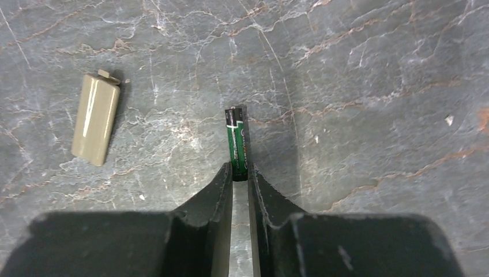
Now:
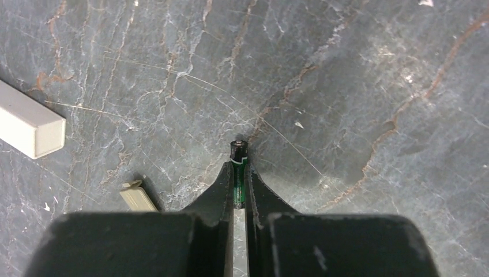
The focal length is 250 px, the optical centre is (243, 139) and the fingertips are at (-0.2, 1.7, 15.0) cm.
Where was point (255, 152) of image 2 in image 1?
[263, 135]
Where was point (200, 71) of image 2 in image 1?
[275, 38]
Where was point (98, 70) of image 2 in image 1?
out of view
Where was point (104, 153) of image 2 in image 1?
[98, 26]
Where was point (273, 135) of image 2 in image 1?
[290, 132]
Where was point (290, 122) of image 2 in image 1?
[311, 132]
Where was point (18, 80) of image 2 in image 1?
out of view
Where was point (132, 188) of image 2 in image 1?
[106, 82]
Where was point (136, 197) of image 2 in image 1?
[102, 92]
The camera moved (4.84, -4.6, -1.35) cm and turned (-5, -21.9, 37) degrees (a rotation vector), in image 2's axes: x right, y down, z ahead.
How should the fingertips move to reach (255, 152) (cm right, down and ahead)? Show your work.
Same point in image 1: (263, 135)
Lens distortion: small
With the camera's turn undone = (263, 135) rotated by (5, 21.9, -37) degrees = (346, 68)
Parallax in x = 346 - 255 = 91 px
Pixels from centre = 346 - 243 = 103 px
Depth = (focal length × move right - pixels from centre × move ahead) / parallax = (250 × 4.84 - 103 × (-1.35)) / 91 = (1210 - (-139.05)) / 91 = 1349.05 / 91 = 14.8 cm
Right of the camera = (x - centre x) × depth / focal length = (255 - 243) × 14.8 / 250 = 0.7 cm
Down from the camera = (y - centre y) × depth / focal length = (152 - 139) × 14.8 / 250 = 0.8 cm
From the fingertips = (right, down, depth) - fingertips = (0.7, 0.8, 14.8) - (-0.2, 1.7, 15.0) = (0.9, -0.9, -0.2) cm
Would the fingertips close on that exact spot? maybe
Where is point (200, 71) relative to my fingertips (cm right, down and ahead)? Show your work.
Same point in image 1: (275, 38)
Lens distortion: small
With the camera's turn undone = (275, 38) rotated by (5, 21.9, -37) degrees = (291, -26)
Parallax in y = -26 - 71 = -97 px
Pixels from centre = -26 - 139 = -165 px
Depth = (focal length × move down - pixels from centre × move ahead) / parallax = (250 × (-4.6) - (-165) × (-1.35)) / (-97) = (-1150 - 222.75) / (-97) = -1372.75 / (-97) = 14.2 cm
Right of the camera = (x - centre x) × depth / focal length = (200 - 243) × 14.2 / 250 = -2.4 cm
Down from the camera = (y - centre y) × depth / focal length = (71 - 139) × 14.2 / 250 = -3.9 cm
From the fingertips = (right, down, depth) - fingertips = (-2.4, -3.9, 14.2) - (-0.2, 1.7, 15.0) = (-2.2, -5.6, -0.8) cm
Would the fingertips close on that exact spot? no
